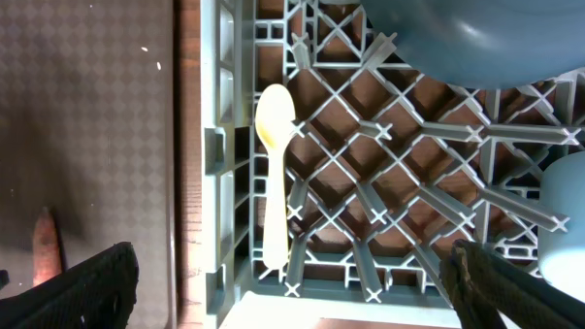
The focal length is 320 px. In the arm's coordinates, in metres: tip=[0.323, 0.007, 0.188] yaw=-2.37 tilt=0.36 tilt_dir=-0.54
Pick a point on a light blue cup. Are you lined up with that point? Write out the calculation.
Light blue cup: at (568, 255)
Spot straight below the gripper: (306, 177)
Error right in the picture ≈ 0.154 m
Error up in the picture ≈ -0.030 m
Picture right, in the arm's axes = (cos(yaw), sin(yaw)) = (cos(-2.37), sin(-2.37)) = (-0.717, -0.697)
Picture up, in the arm's axes = (-sin(yaw), cos(yaw)) = (0.697, -0.717)
Move = error right × picture right + error up × picture up = 0.154 × (-0.717, -0.697) + (-0.030) × (0.697, -0.717) = (-0.131, -0.086) m
Goal = tip + move = (0.323, 0.007) + (-0.131, -0.086) = (0.192, -0.079) m
Distance to move = √((-0.131)² + (-0.086)²) = 0.157 m
Lined up (within 0.02 m)? 0.157 ≥ 0.02, so no
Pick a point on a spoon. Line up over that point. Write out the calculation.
Spoon: at (275, 115)
Spot straight below the gripper: (306, 177)
Error right in the picture ≈ -0.026 m
Error up in the picture ≈ 0.052 m
Picture right, in the arm's axes = (cos(yaw), sin(yaw)) = (cos(-2.37), sin(-2.37)) = (-0.717, -0.697)
Picture up, in the arm's axes = (-sin(yaw), cos(yaw)) = (0.697, -0.717)
Move = error right × picture right + error up × picture up = -0.026 × (-0.717, -0.697) + 0.052 × (0.697, -0.717) = (0.055, -0.019) m
Goal = tip + move = (0.323, 0.007) + (0.055, -0.019) = (0.378, -0.012) m
Distance to move = √(0.055² + (-0.019)²) = 0.058 m
Lined up before the move (within 0.02 m)? 0.058 ≥ 0.02, so no
